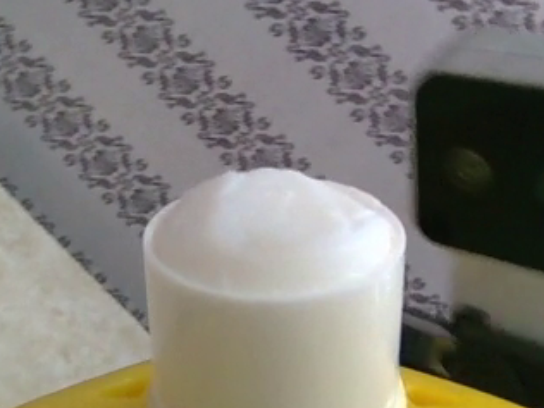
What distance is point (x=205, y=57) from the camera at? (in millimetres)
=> From where the picture was taken, point (x=205, y=57) is about 695 mm away.
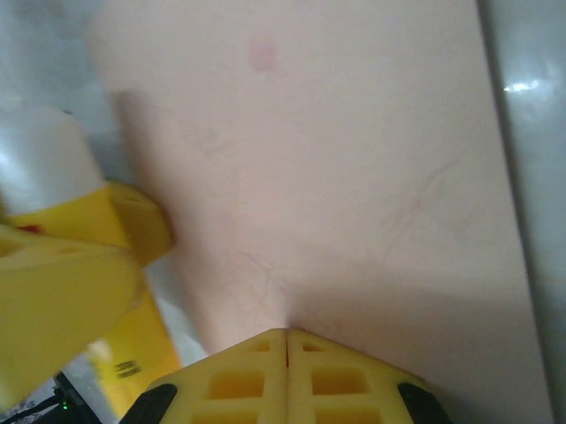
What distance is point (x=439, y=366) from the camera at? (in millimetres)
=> From where the picture was taken, point (x=439, y=366) is about 63 mm away.
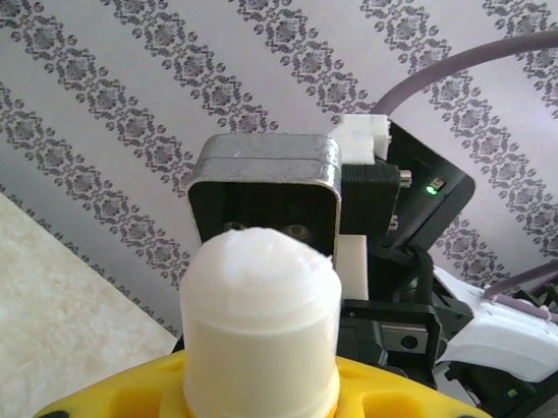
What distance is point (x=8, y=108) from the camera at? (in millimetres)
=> From where the picture was taken, point (x=8, y=108) is about 610 mm away.
